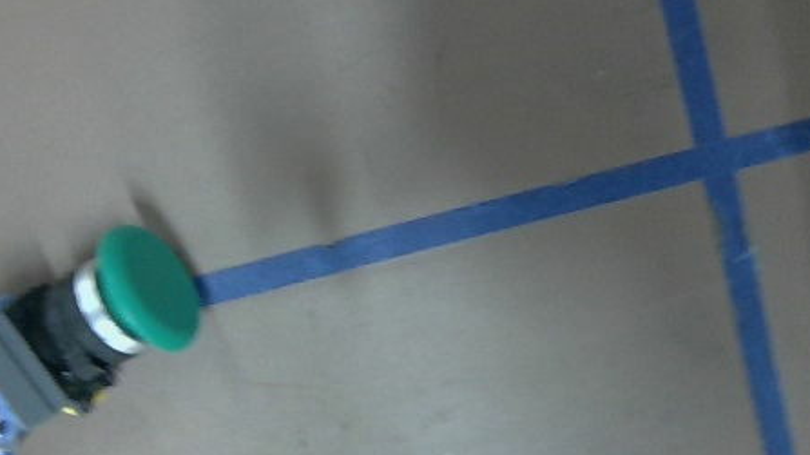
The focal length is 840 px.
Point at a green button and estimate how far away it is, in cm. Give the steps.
Position in the image: (147, 289)
Edge pixels: (106, 234), (187, 343)
Apparent size = sqrt((187 - 106)^2 + (343 - 234)^2) = 136 px
Physical size: about 4.0 cm
Distance from the camera = focal length * physical size / apparent size = 840 * 4.0 / 136 = 24.7 cm
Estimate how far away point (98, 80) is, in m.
0.245
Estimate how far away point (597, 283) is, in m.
0.261
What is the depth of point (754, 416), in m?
0.271
